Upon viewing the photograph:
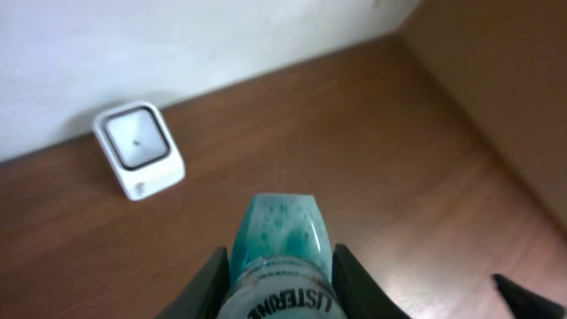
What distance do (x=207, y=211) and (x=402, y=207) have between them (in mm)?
403

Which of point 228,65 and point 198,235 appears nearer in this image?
point 198,235

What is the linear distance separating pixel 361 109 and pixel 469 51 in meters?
0.361

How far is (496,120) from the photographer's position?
0.779 metres

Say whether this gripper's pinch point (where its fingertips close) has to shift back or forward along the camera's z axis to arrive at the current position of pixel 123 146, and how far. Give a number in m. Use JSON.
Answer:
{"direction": "forward", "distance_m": 0.314}

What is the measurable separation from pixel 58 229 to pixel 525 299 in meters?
0.646

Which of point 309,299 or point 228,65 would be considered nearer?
point 309,299

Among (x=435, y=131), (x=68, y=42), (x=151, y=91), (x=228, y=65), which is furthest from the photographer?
(x=435, y=131)

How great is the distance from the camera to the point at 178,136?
20.59 inches

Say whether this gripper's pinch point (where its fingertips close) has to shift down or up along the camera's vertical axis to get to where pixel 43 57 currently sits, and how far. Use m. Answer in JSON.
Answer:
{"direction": "up", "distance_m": 0.154}

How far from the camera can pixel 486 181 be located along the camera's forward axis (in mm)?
735

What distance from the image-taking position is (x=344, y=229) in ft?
1.797

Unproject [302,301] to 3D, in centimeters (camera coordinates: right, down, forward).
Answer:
(0.4, 3.5, 7.0)

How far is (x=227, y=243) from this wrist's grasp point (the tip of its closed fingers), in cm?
40.1

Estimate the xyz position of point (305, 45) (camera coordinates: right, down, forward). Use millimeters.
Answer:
(48, -267, 669)

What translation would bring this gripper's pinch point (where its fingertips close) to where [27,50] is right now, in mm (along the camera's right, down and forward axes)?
(-285, -155, 221)

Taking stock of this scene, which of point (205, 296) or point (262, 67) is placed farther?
point (262, 67)

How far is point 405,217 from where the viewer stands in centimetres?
60.4

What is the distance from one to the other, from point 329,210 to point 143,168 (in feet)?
1.096

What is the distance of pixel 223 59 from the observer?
0.536 meters

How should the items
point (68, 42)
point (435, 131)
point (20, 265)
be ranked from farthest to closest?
point (435, 131) → point (20, 265) → point (68, 42)

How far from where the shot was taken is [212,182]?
506 mm

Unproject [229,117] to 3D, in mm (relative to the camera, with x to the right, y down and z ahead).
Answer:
(-111, -85, 574)

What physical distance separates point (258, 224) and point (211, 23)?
0.428 m

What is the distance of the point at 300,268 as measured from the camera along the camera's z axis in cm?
8.0

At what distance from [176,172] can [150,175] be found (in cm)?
4.3

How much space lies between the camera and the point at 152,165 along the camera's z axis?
421mm
